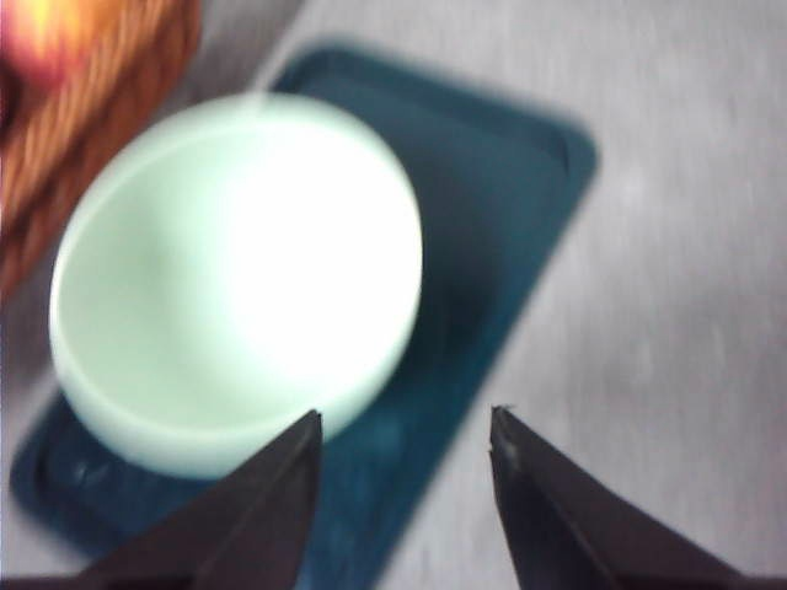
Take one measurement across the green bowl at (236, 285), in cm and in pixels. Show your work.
Actual size ≈ 13.4 cm
Edge pixels: (51, 347), (418, 215)
Size in pixels = √((418 - 51)² + (347 - 215)²) = 390 px
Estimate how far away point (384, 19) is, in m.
0.292
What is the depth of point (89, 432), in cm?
24.3
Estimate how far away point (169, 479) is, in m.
0.232
